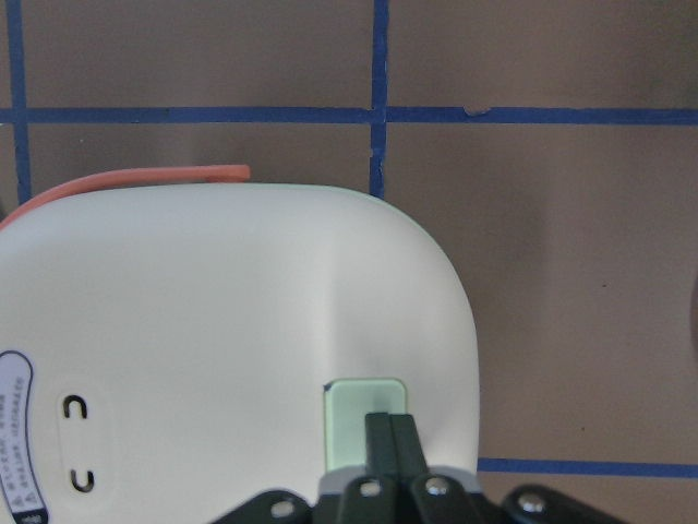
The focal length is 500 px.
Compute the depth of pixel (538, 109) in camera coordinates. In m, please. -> 0.319 metres
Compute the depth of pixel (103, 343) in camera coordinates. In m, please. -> 0.163 metres
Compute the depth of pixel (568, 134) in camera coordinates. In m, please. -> 0.320 metres
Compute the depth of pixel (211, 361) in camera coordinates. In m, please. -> 0.163 metres
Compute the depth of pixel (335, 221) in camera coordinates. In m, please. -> 0.169 metres
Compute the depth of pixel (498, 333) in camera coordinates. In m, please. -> 0.340 metres
